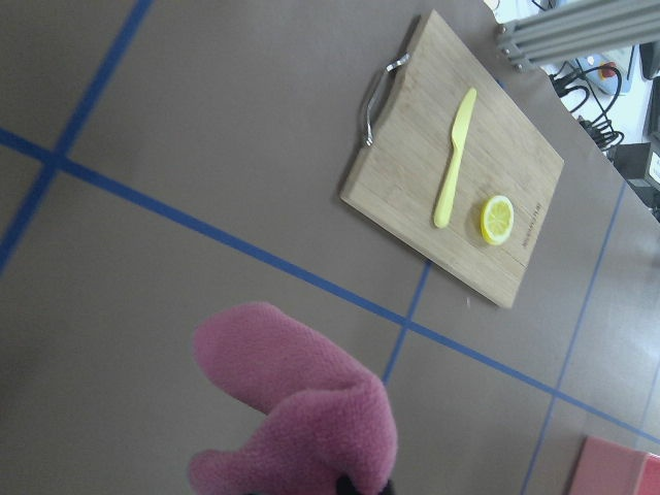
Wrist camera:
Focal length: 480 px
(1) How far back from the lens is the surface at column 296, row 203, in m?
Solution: 0.461 metres
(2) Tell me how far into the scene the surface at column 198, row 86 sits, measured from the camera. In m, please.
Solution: 0.395 metres
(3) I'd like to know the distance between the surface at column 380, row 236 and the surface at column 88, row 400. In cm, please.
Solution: 31.7 centimetres
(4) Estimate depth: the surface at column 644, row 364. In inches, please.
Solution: 39.2 inches
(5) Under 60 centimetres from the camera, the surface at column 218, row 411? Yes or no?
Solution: Yes
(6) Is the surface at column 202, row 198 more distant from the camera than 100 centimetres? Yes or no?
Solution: No
